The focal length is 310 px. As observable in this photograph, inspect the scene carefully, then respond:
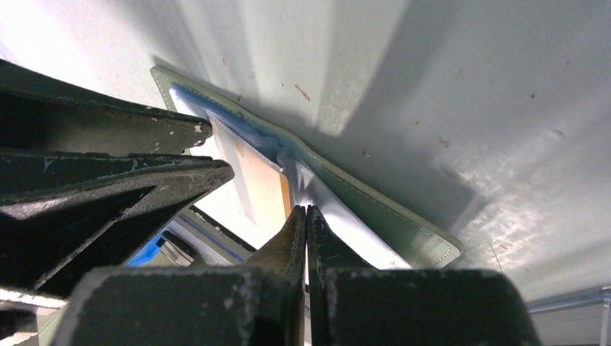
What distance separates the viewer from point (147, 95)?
0.188 metres

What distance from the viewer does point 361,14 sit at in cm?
7.6

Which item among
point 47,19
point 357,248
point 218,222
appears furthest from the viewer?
point 218,222

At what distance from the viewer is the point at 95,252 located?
0.407 feet

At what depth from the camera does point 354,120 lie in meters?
0.104

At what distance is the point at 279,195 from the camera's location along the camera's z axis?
0.531 feet

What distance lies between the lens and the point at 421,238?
0.123 metres

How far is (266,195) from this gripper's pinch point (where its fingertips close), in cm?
3.3

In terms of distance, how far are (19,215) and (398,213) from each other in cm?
12.4

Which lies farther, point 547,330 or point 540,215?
point 547,330

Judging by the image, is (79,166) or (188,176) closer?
(79,166)

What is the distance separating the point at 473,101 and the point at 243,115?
0.091 meters

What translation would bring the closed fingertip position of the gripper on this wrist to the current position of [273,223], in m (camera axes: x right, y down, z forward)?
(-0.022, 0.015, 0.052)

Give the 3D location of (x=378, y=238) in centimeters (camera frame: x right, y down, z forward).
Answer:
(3.1, 2.8, 13.8)

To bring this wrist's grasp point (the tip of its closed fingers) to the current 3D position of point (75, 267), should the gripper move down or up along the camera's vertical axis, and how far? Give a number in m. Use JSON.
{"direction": "down", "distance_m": 0.019}

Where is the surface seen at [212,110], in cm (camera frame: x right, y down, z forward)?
(-4.3, -2.9, 14.1)

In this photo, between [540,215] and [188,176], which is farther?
[188,176]

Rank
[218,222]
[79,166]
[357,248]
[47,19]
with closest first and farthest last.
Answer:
[79,166]
[357,248]
[47,19]
[218,222]

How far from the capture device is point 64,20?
0.176 meters

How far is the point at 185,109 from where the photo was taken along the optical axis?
0.159 meters

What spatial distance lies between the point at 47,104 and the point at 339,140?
10.2 centimetres

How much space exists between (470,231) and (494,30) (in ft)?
0.240

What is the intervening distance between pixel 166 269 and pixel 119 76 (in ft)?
0.658

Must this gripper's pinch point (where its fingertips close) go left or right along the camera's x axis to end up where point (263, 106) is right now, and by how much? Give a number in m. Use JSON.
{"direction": "left", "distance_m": 0.018}

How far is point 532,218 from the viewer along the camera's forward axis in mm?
91

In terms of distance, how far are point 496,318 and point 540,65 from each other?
5.6cm

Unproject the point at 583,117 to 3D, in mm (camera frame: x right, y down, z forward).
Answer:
(58, -12, 65)
